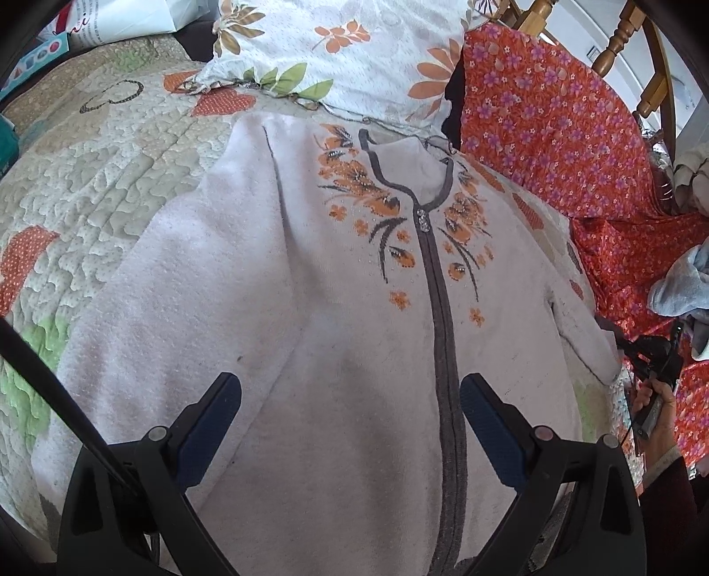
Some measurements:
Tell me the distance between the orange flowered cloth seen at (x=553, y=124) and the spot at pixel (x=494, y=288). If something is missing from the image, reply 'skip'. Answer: 47.7 cm.
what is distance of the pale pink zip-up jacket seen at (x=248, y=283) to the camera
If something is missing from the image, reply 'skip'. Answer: 17.4 cm.
